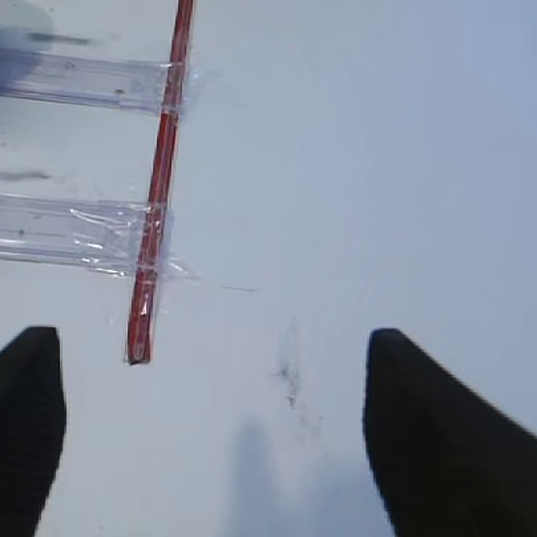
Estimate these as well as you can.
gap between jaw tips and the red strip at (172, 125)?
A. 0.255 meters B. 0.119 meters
A. 0.255 meters
